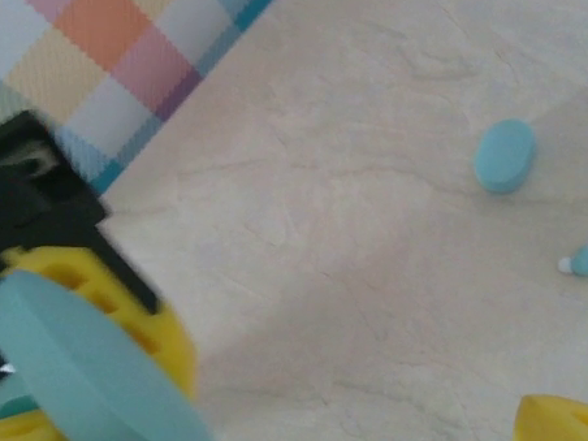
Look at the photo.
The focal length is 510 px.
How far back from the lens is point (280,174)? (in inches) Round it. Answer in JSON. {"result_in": 21}
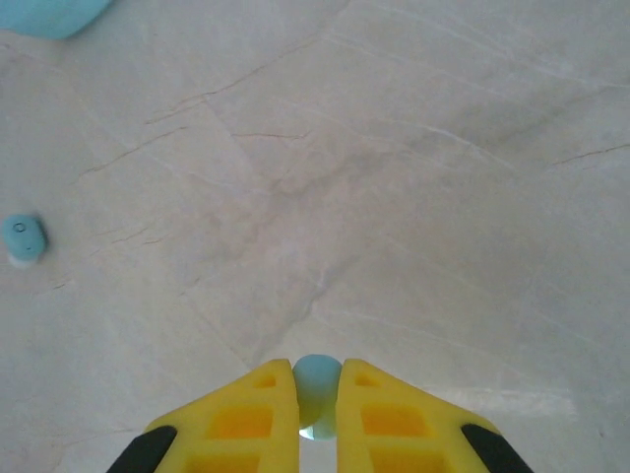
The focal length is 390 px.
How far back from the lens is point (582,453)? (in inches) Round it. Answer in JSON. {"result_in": 4}
